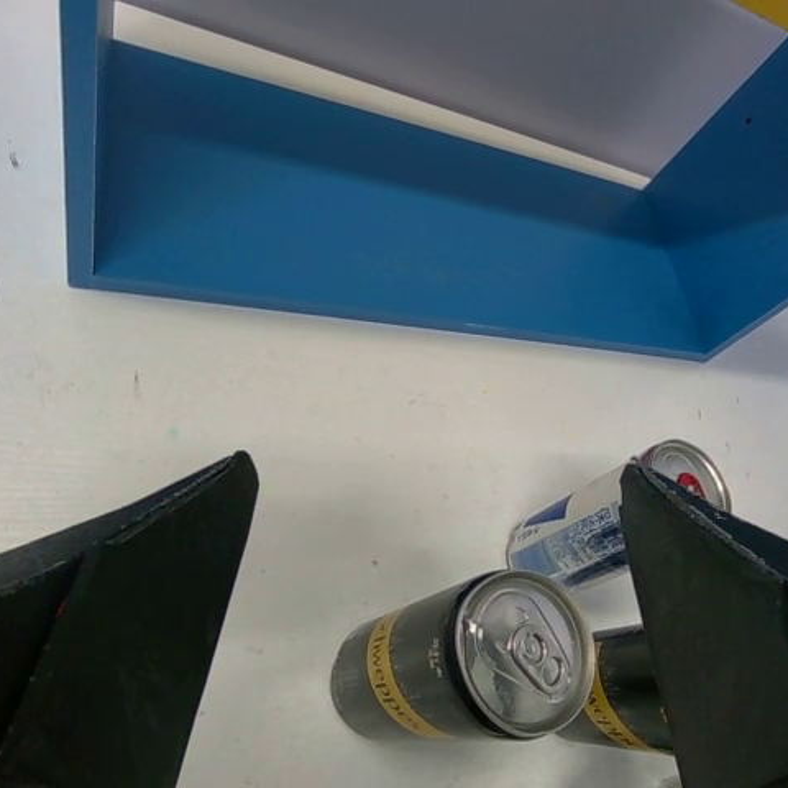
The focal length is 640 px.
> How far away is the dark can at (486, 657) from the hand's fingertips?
~4 inches
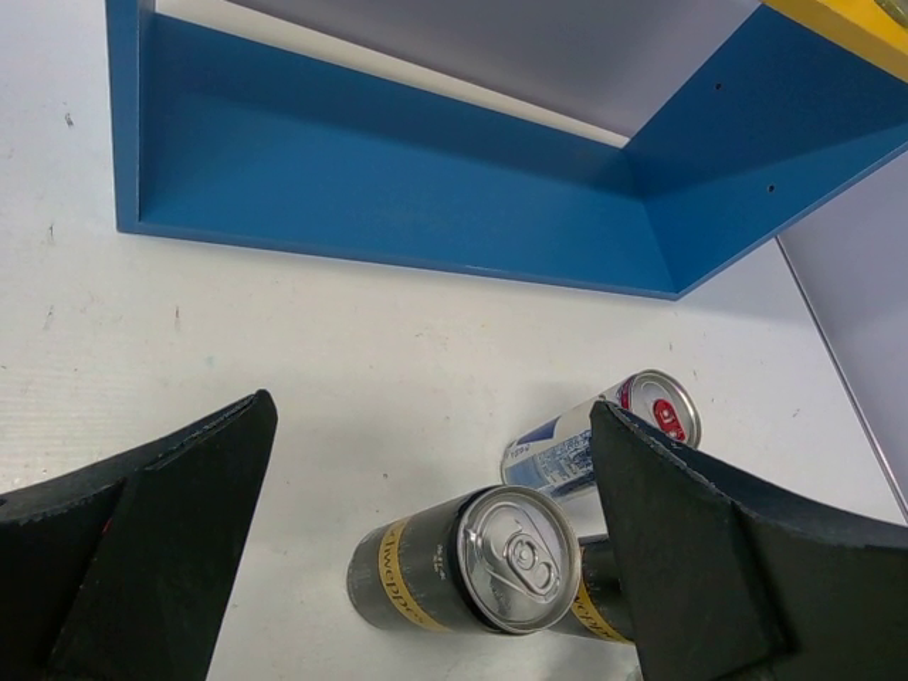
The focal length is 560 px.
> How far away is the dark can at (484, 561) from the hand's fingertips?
~3 inches
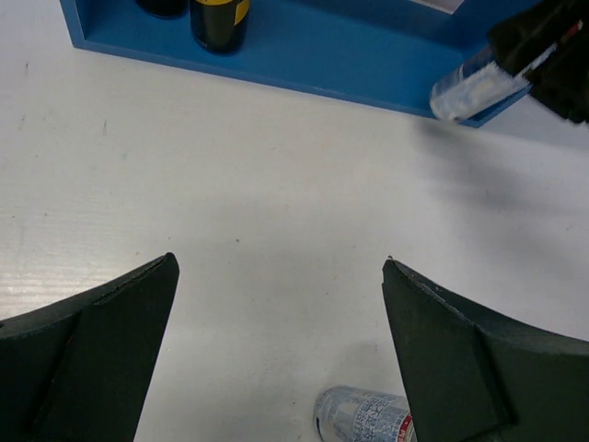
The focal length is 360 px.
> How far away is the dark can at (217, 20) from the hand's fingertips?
~11 inches
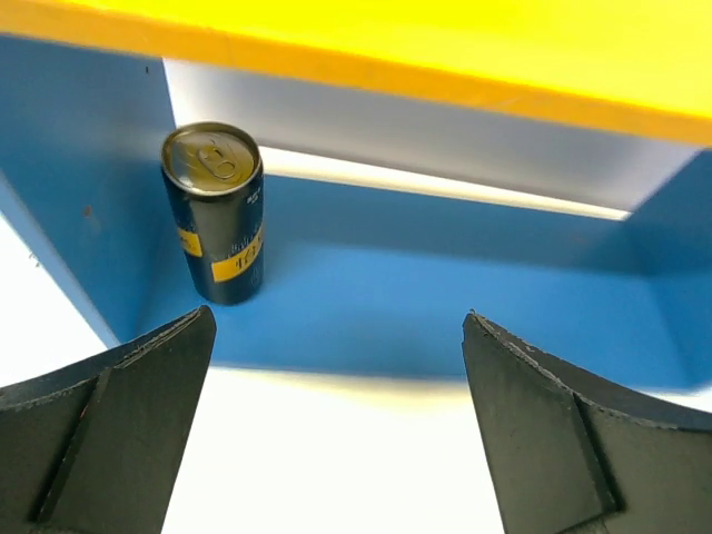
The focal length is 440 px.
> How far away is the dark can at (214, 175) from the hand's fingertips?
~5 inches
